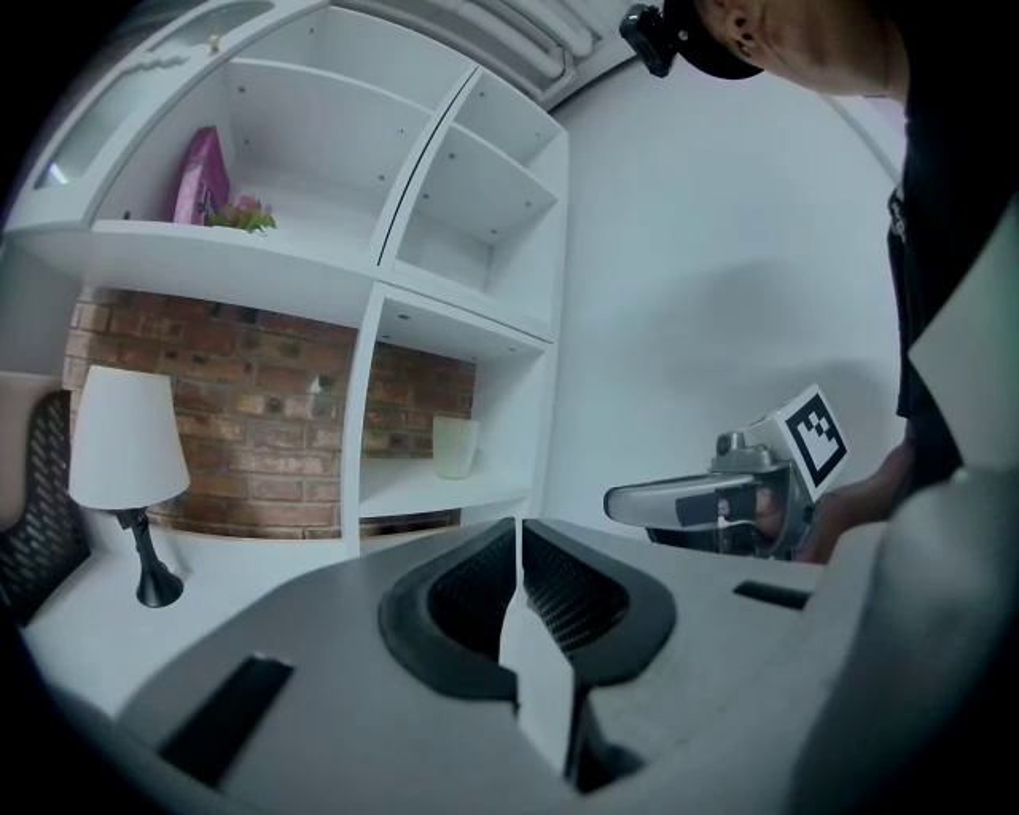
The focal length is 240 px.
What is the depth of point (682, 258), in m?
0.397
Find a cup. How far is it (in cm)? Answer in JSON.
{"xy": [456, 446], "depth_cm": 36.0}
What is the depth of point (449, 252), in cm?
51.3
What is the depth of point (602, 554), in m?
0.064
